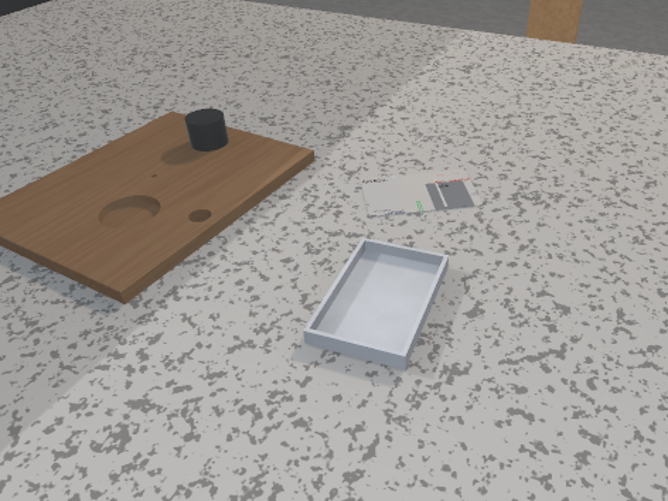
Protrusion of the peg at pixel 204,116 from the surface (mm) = 24 millimetres
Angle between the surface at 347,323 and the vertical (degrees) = 90°
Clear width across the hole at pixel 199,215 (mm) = 16 millimetres
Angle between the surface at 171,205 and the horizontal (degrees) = 0°
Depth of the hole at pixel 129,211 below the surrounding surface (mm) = 7 millimetres
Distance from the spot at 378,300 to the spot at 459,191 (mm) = 138 millimetres
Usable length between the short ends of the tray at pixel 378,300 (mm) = 85 millimetres
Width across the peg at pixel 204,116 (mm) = 31 millimetres
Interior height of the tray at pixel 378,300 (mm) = 8 millimetres
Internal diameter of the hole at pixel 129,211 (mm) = 42 millimetres
